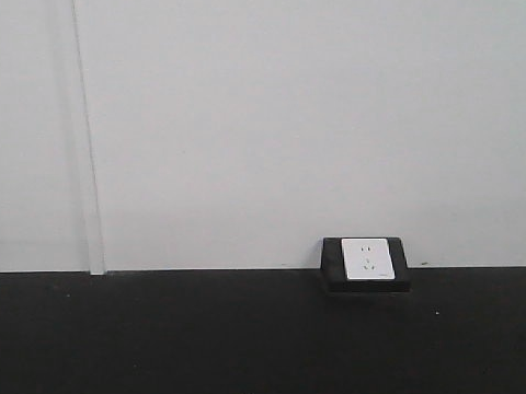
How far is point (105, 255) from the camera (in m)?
1.033
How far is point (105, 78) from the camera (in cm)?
90.1
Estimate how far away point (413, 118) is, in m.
0.944
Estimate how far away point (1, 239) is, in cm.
103.1
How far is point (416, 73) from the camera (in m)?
0.914
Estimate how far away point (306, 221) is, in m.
1.015
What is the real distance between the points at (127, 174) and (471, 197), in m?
0.639
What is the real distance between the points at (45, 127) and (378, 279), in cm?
64.8
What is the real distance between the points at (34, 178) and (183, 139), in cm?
28.4
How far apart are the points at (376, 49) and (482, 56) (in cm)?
17.9
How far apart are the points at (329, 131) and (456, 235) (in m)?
0.335
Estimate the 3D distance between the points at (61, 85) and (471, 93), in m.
0.700
